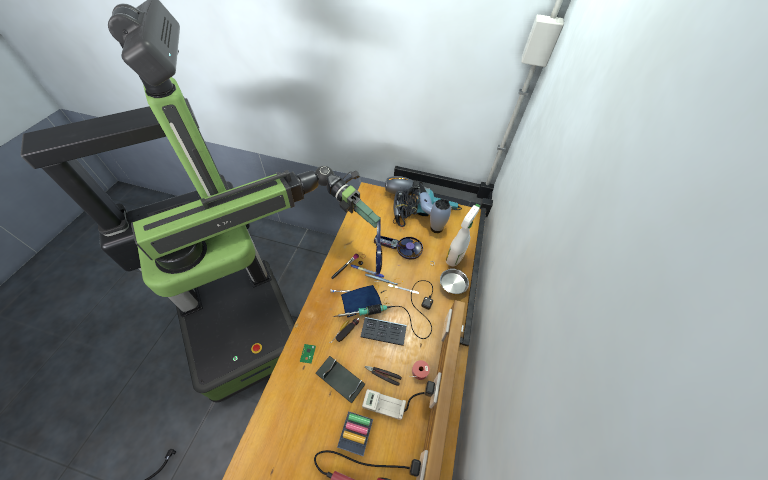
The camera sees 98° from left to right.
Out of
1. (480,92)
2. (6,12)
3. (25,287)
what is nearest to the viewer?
(480,92)

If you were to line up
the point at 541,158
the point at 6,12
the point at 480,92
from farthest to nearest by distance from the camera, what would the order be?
1. the point at 6,12
2. the point at 480,92
3. the point at 541,158

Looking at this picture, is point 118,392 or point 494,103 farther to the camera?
point 118,392

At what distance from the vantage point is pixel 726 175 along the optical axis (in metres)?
0.293

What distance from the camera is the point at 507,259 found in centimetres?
99.0

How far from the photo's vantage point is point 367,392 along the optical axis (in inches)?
40.11

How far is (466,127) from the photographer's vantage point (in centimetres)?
141.7

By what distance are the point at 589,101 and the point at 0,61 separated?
2729mm

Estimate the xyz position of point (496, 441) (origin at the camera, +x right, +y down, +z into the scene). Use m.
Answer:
(0.236, 0.423, 0.700)

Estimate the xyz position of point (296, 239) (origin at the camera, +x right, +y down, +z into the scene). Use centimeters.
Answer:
(-59.7, -0.3, 227.7)

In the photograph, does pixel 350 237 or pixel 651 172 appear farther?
pixel 350 237

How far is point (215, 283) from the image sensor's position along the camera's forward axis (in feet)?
5.738

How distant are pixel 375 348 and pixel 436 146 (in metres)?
0.931

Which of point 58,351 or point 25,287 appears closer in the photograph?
point 58,351

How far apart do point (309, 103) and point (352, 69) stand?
0.289 meters

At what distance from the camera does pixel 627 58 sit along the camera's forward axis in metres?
0.539

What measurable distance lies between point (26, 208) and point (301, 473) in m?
2.371

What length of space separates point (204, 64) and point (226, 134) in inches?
15.13

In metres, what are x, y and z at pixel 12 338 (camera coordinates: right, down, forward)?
(-2.003, 0.531, 1.800)

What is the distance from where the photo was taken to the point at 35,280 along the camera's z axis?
201.1cm

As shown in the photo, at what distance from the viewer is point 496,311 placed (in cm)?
96.7

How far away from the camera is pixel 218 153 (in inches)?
77.82

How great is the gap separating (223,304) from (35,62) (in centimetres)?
169.1
